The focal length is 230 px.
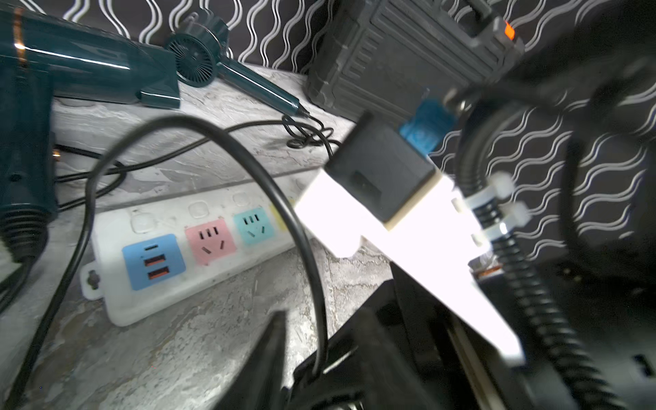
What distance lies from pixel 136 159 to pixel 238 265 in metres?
0.16

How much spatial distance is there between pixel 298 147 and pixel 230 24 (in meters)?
0.26

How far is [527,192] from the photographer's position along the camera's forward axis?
554 mm

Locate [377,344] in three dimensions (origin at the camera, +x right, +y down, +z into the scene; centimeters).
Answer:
(1.7, 4.5, 7.2)

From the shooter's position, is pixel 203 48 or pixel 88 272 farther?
pixel 203 48

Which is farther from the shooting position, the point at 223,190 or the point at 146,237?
the point at 223,190

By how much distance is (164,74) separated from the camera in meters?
0.27

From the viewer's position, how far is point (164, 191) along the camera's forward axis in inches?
9.29

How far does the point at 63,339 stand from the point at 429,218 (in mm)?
235

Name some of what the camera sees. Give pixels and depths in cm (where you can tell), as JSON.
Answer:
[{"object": "black cord", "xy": [306, 249]}, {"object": "white power strip", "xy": [117, 298], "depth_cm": 15.3}]

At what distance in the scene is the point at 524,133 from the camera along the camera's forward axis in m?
0.54

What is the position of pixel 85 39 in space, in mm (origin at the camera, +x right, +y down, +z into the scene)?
(-223, -135, 214)

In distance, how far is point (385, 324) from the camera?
8.5 cm

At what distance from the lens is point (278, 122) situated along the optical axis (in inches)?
14.84

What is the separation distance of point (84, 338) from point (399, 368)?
21.0 centimetres

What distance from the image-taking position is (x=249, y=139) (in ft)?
1.10

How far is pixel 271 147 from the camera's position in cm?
35.1

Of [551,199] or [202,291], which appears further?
[551,199]
